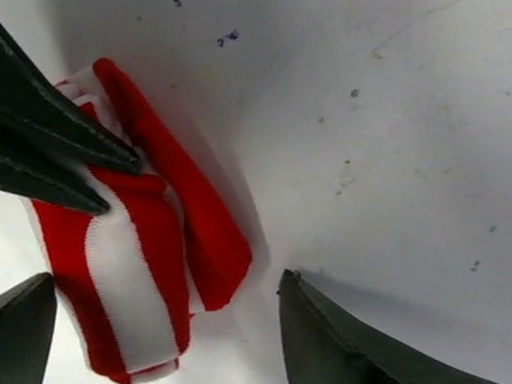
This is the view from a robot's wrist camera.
(1) What is the current distance between the fingertips and the red-and-white striped sock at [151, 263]? (in centimeters) Use a full sentence.
Solution: Right now, the red-and-white striped sock is 1.4 cm from the gripper tips.
